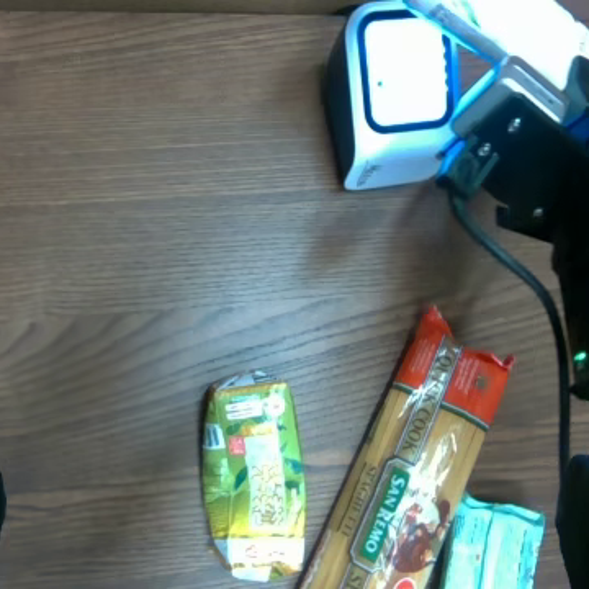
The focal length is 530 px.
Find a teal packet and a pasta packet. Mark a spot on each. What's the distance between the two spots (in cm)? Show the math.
Teal packet: at (494, 530), depth ~ 40.1 cm
Pasta packet: at (400, 496), depth ~ 38.2 cm
Offset across the image ~ 8.4 cm
Depth offset = 40.1 - 38.2 = 1.9 cm
Straight-line distance = sqrt(offset across the image**2 + depth offset**2) = sqrt(8.4**2 + 1.9**2) = 8.6 cm
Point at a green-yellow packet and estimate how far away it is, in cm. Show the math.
Position in the image: (251, 442)
Edge pixels: (203, 476), (303, 476)
Apparent size = 303 - 203 = 100 px
Actual size ~ 7.2 cm
Depth = focal length * actual size / apparent size = 530 * 7.2 / 100 = 38.2 cm
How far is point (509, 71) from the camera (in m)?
0.254
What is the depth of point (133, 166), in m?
0.424
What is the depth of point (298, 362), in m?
0.424
